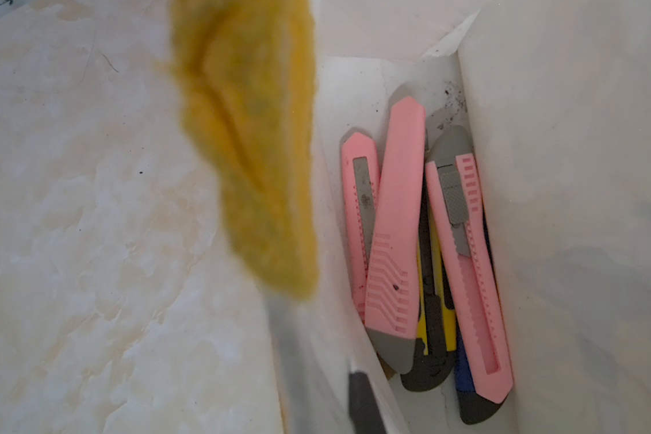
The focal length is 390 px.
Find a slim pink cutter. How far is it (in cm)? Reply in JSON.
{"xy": [450, 168], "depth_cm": 25.9}
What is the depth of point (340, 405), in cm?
8.1
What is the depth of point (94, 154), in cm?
28.8
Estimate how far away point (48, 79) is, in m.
0.29
